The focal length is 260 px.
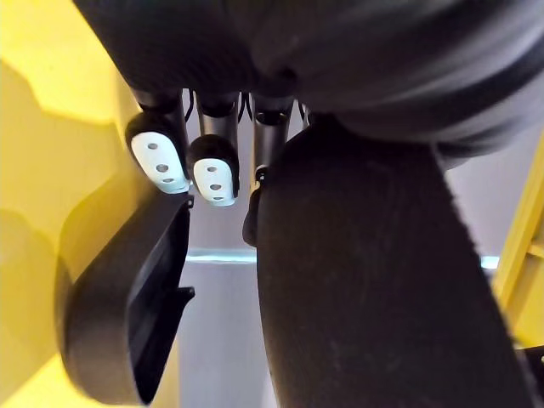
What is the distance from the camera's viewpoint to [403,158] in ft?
0.21

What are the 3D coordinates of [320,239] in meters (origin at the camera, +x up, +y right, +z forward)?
(-0.007, 0.012, 0.070)

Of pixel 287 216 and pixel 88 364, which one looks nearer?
pixel 287 216

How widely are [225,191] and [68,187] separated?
9.2 cm

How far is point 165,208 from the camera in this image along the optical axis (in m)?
0.21

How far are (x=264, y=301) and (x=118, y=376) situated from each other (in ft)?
0.39

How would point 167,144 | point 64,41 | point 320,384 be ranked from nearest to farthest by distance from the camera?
point 320,384 < point 167,144 < point 64,41

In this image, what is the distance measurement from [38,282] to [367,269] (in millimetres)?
151

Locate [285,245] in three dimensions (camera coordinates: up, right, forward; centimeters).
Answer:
(-1.0, 0.2, 7.8)

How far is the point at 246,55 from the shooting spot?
0.206 ft

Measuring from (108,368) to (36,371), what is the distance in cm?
3.1

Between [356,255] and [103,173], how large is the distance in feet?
0.59

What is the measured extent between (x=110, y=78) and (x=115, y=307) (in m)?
0.15

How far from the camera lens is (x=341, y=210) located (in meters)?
0.07

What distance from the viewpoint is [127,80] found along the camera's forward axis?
0.08 metres

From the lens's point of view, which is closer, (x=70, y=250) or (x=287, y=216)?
(x=287, y=216)

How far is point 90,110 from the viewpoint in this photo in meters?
0.15

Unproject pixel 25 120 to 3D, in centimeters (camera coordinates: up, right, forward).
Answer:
(4.0, -10.8, 10.9)

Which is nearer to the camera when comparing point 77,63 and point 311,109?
point 311,109

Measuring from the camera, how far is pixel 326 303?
0.07 meters

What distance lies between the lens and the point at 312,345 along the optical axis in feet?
0.22

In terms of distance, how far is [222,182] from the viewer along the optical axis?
114 mm

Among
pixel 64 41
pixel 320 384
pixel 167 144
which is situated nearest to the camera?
pixel 320 384
